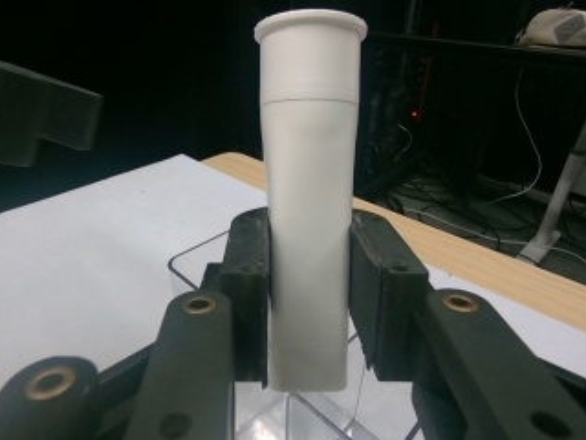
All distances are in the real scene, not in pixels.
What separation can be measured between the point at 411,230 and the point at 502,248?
1256 millimetres

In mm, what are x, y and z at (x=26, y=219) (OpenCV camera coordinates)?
(-289, -1, 414)

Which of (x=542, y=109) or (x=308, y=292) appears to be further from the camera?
(x=542, y=109)

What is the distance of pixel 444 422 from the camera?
0.203 feet

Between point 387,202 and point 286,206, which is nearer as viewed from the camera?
point 286,206

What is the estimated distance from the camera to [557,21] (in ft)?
3.24

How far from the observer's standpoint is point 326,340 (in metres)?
0.09

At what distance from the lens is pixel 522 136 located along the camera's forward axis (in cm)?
173.7

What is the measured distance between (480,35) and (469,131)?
1.465ft

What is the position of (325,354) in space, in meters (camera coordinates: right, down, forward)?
(0.007, 0.031, 0.093)

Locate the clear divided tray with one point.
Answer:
[200,255]

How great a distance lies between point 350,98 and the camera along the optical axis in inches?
3.09

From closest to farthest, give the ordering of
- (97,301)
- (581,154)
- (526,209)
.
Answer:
(97,301)
(581,154)
(526,209)

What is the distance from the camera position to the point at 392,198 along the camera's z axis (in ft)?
6.05

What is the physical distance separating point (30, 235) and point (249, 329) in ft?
1.34

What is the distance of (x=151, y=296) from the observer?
31.9 centimetres

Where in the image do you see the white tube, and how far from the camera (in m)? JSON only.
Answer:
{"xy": [310, 197], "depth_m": 0.080}

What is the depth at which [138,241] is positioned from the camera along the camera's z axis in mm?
387
